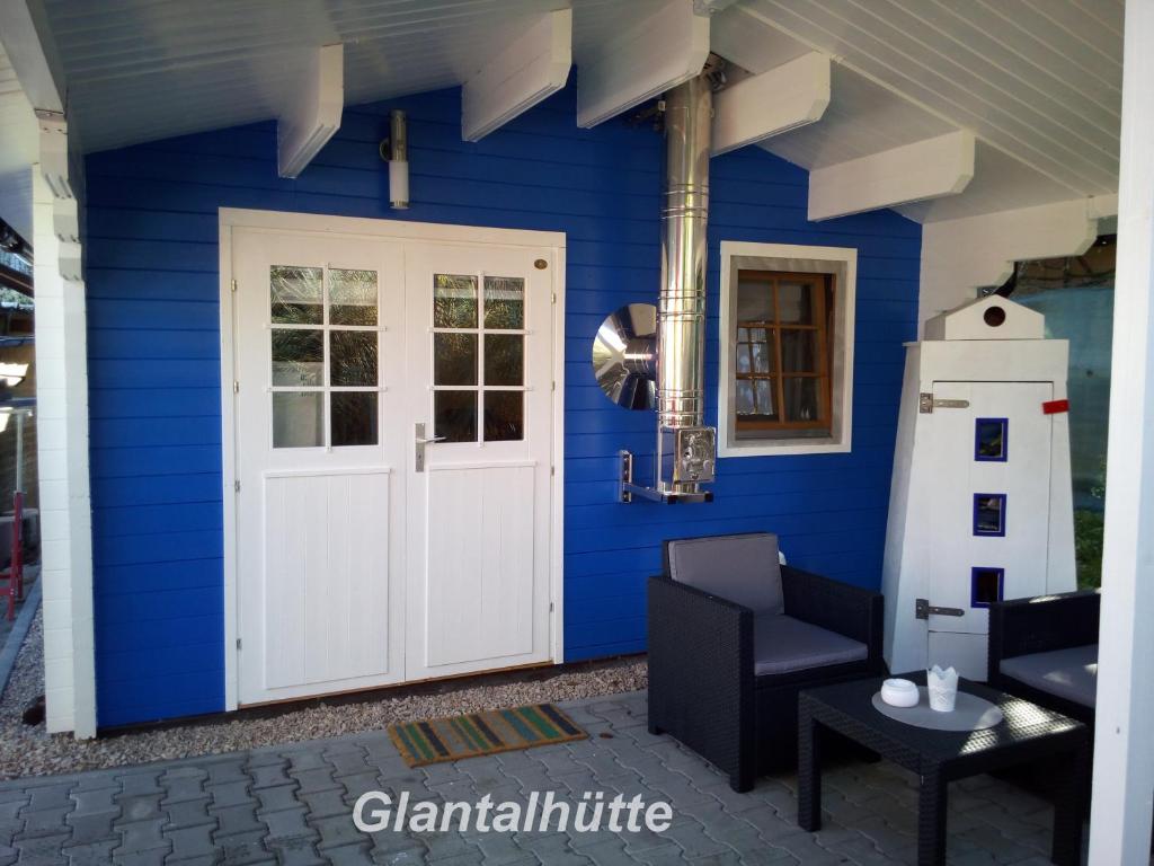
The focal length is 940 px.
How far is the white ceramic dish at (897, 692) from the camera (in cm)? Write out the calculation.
Edges: (880, 693), (919, 693)
True size: about 12.5 cm
Size in pixels = 919 - 880 = 39 px
Distance from the camera = focal length * true size / size in pixels = 940 * 12.5 / 39 = 301.3 cm
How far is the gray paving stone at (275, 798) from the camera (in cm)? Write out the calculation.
Edges: (254, 796), (296, 793)
True size: about 14.9 cm
Size in pixels = sqrt((296 - 254)^2 + (796 - 793)^2) = 42 px
Distance from the camera = focal length * true size / size in pixels = 940 * 14.9 / 42 = 333.5 cm
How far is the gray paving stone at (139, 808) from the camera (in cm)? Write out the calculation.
Edges: (119, 810), (160, 804)
True size: about 14.3 cm
Size in pixels = sqrt((160 - 119)^2 + (810 - 804)^2) = 41 px
Distance from the camera = focal length * true size / size in pixels = 940 * 14.3 / 41 = 327.9 cm
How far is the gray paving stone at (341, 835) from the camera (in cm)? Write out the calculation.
Edges: (315, 843), (374, 843)
True size: about 19.3 cm
Size in pixels = 374 - 315 = 59 px
Distance from the camera = focal length * true size / size in pixels = 940 * 19.3 / 59 = 307.5 cm
